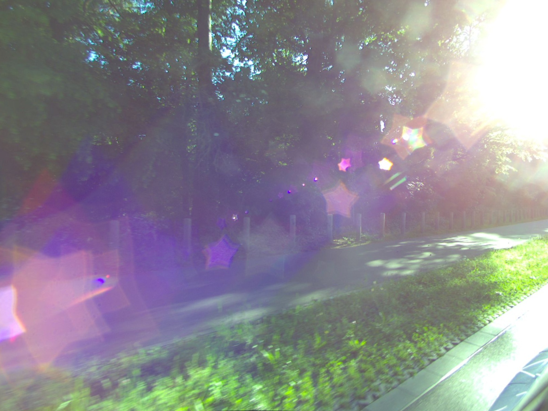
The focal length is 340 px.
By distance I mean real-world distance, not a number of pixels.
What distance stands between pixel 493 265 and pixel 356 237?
4555 millimetres

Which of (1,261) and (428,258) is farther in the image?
(428,258)

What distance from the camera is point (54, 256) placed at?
6510 mm

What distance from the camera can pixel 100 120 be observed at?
25.4 ft

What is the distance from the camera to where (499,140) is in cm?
2127

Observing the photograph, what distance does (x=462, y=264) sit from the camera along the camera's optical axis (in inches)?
290

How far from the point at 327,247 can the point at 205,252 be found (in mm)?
3830

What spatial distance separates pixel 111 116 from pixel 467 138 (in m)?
16.7

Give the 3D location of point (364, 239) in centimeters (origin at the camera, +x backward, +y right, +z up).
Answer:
(-1194, 310, -112)

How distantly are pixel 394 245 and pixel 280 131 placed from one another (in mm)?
5736

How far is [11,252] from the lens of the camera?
19.6 ft

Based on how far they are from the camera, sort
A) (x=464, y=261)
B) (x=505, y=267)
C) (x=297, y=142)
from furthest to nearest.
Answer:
(x=297, y=142)
(x=464, y=261)
(x=505, y=267)

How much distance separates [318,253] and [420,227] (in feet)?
28.9

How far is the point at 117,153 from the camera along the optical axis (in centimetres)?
863

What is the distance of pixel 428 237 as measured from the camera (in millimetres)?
13138

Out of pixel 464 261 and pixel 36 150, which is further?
pixel 464 261

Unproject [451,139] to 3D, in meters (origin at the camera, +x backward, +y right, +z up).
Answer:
(-17.93, 9.09, 3.29)

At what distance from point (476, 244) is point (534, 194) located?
29.1 m

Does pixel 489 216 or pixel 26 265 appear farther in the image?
pixel 489 216

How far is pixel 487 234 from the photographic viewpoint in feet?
50.4

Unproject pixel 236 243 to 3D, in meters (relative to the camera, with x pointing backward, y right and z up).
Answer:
(-9.49, -1.06, -1.02)

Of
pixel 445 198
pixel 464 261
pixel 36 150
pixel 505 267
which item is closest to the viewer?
pixel 36 150

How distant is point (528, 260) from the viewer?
866 cm
